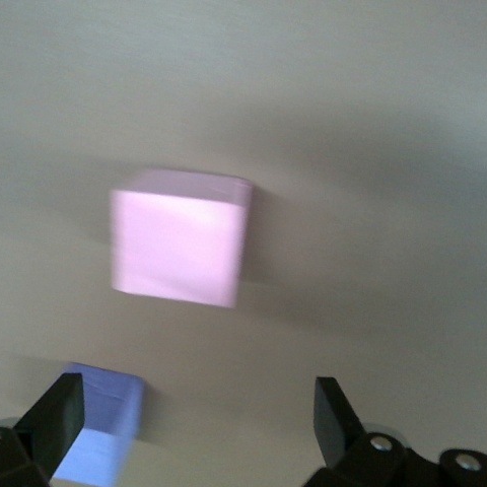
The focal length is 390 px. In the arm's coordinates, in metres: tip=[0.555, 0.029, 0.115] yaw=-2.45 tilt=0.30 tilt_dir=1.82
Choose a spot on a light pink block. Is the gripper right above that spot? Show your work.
Light pink block: pixel (177, 220)
Going straight down, the gripper lands at: (231, 276)
Error right in the picture: about -0.021 m
Error up in the picture: about 0.058 m
Picture right, in the arm's axes = (cos(yaw), sin(yaw)) = (cos(-2.45), sin(-2.45)) = (-0.770, -0.638)
Picture up, in the arm's axes = (-sin(yaw), cos(yaw)) = (0.638, -0.770)
Move = error right * picture right + error up * picture up = -0.021 * (-0.770, -0.638) + 0.058 * (0.638, -0.770) = (0.053, -0.031) m
Target = tip + move = (0.555, 0.029) + (0.053, -0.031) = (0.608, -0.002) m
Length of the move = sqrt(0.053^2 + (-0.031)^2) = 0.061 m
Lined up (within 0.02 m)? 0.061 >= 0.02, so no
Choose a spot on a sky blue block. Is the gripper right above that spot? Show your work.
Sky blue block: pixel (93, 462)
Going straight down, the gripper lands at: (231, 276)
Error right in the picture: about -0.098 m
Error up in the picture: about -0.128 m
Picture right, in the arm's axes = (cos(yaw), sin(yaw)) = (cos(-2.45), sin(-2.45)) = (-0.770, -0.638)
Picture up, in the arm's axes = (-sin(yaw), cos(yaw)) = (0.638, -0.770)
Move = error right * picture right + error up * picture up = -0.098 * (-0.770, -0.638) + (-0.128) * (0.638, -0.770) = (-0.006, 0.161) m
Target = tip + move = (0.555, 0.029) + (-0.006, 0.161) = (0.549, 0.190) m
Length of the move = sqrt((-0.006)^2 + 0.161^2) = 0.161 m
Lined up (within 0.02 m)? 0.161 >= 0.02, so no
